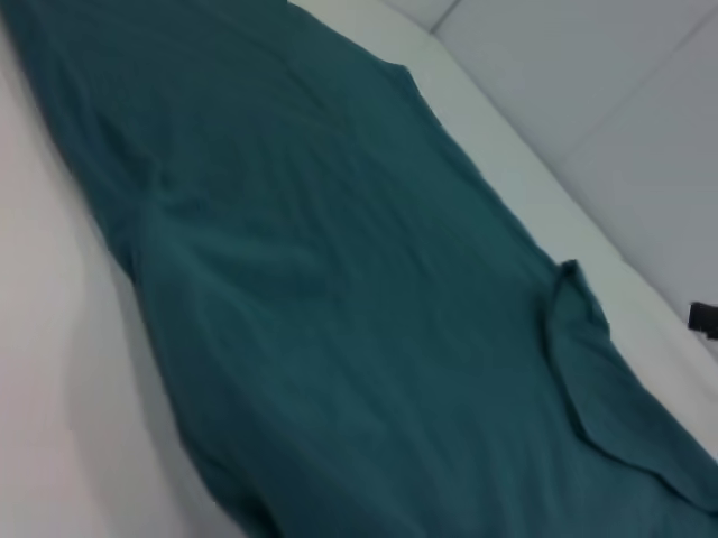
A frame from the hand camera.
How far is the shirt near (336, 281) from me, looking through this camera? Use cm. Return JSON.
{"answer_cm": 37.2}
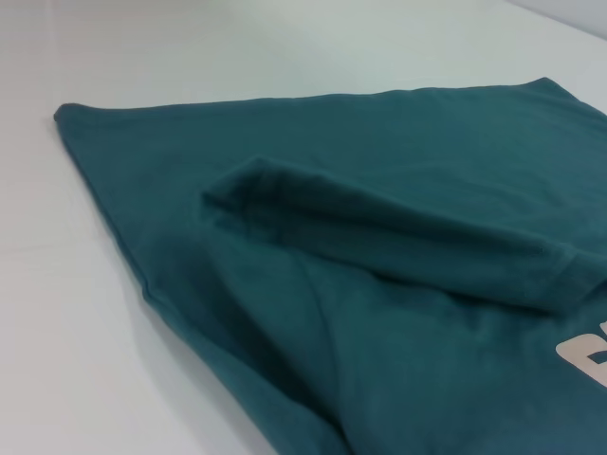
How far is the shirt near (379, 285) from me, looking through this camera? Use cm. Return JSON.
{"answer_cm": 32.5}
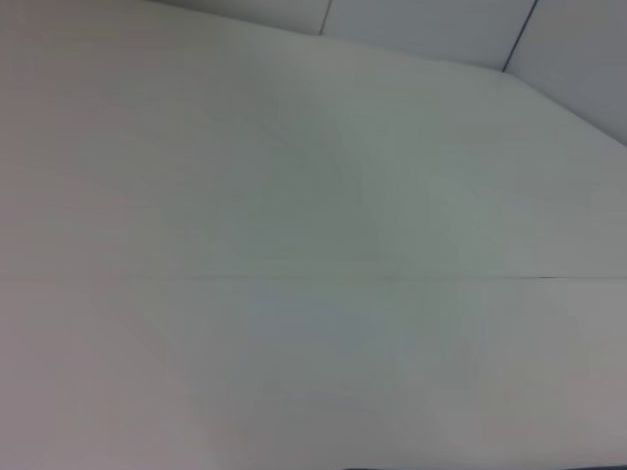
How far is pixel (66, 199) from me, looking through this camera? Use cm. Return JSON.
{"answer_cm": 35.5}
